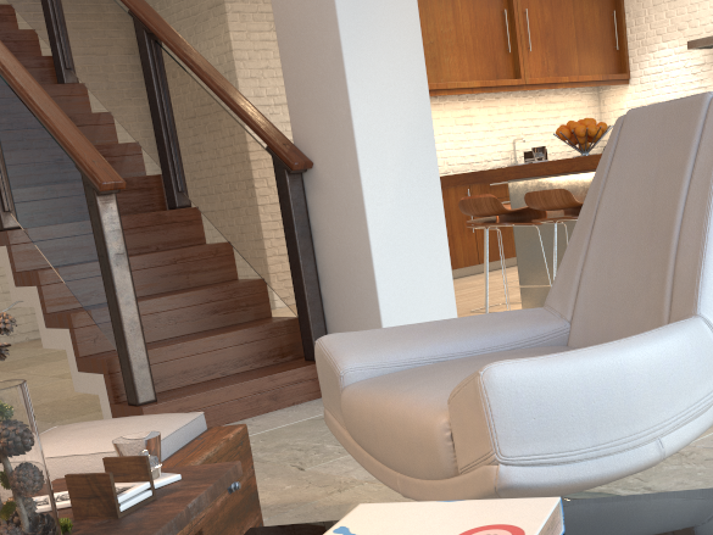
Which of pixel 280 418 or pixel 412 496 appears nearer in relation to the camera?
pixel 412 496

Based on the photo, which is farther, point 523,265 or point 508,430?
point 523,265

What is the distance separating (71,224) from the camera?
15.2 feet

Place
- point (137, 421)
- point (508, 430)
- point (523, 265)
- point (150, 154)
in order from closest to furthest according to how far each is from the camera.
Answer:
point (508, 430) → point (137, 421) → point (150, 154) → point (523, 265)

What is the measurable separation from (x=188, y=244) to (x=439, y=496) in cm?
361

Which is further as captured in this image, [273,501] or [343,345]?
[273,501]

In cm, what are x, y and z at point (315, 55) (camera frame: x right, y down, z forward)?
(-17, -88, 472)

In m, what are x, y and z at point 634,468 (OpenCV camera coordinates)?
(0.55, 0.40, 2.06)

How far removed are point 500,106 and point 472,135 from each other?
0.52 metres

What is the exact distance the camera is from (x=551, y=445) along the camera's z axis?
1975 mm

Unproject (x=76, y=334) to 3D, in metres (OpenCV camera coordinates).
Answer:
(-1.20, 0.30, 4.70)

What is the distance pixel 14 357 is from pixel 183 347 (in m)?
4.22

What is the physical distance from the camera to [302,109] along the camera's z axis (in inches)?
191

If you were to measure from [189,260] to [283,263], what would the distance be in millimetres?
547

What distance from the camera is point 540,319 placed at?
112 inches

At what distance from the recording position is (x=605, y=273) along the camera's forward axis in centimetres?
272

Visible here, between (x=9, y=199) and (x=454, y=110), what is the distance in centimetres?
637

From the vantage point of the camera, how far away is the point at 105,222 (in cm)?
433

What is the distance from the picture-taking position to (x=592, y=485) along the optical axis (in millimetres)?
2037

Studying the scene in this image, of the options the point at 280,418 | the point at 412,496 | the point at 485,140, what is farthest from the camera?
the point at 485,140

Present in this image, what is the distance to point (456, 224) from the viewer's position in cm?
996

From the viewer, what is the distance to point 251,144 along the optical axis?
16.7 ft

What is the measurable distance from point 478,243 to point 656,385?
8037mm
